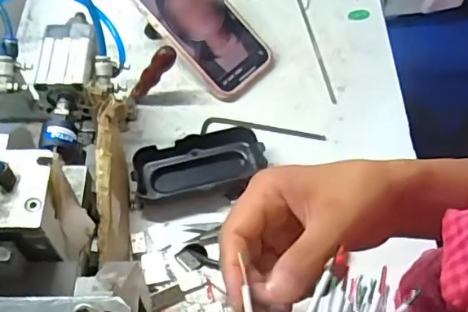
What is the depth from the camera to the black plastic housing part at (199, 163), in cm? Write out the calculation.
Edges: (131, 174), (264, 148)
Real size across the view: about 11.7 cm
Size in pixels = sqrt((264 - 131)^2 + (174 - 148)^2) = 136 px
Focal length: about 530 px
Distance = focal length * real size / size in pixels = 530 * 11.7 / 136 = 45.6 cm
